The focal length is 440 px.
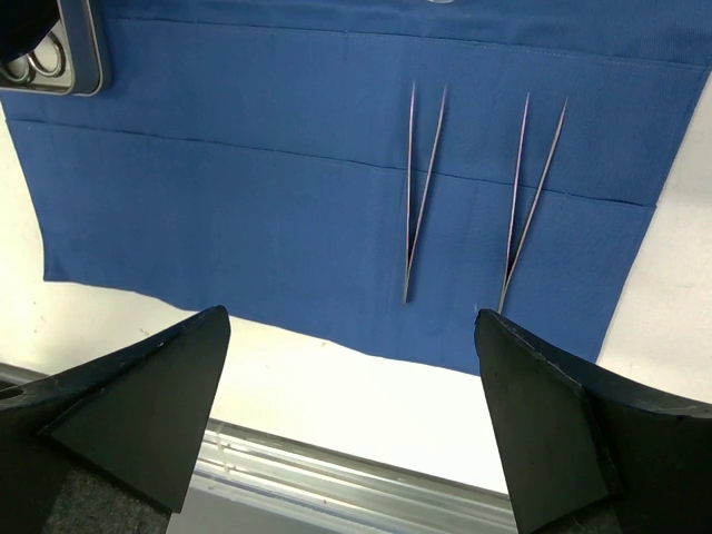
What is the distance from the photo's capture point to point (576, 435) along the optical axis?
0.077 metres

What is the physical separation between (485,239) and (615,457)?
19.3cm

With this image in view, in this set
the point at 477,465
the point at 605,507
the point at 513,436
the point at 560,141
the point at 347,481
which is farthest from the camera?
the point at 347,481

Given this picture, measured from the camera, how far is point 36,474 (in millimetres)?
64

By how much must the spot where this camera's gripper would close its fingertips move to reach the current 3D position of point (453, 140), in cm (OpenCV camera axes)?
(5.2, -8.5, 8.3)

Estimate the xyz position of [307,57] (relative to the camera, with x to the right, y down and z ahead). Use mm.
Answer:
(-31, -112, 234)

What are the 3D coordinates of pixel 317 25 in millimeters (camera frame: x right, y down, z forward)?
(-25, -125, 226)

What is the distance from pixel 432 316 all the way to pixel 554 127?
0.432ft

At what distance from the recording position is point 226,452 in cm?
41.1

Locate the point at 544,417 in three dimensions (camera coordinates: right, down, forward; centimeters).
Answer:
(3.8, 3.2, 9.1)

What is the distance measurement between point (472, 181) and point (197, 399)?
0.583ft

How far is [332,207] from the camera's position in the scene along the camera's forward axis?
0.882 feet

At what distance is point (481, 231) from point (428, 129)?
0.211ft

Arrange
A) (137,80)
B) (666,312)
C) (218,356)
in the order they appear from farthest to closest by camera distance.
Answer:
1. (137,80)
2. (666,312)
3. (218,356)

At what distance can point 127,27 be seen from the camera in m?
0.255

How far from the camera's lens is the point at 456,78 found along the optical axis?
0.219 meters

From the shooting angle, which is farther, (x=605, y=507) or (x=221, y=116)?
(x=221, y=116)

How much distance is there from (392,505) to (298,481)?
0.088 meters

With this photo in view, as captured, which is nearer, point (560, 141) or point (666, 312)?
point (560, 141)

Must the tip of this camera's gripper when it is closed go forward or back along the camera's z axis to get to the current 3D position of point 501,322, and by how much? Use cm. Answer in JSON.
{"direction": "back", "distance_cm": 2.4}

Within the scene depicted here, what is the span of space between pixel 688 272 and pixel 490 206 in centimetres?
10.9

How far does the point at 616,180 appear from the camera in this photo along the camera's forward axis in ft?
0.717

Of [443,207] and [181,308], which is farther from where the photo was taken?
[181,308]

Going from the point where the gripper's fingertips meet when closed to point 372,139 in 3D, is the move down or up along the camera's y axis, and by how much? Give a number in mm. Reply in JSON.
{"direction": "up", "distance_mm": 89}

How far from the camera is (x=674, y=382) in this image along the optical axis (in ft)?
0.845

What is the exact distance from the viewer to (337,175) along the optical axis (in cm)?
25.9

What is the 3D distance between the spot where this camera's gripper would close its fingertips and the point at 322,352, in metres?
0.183
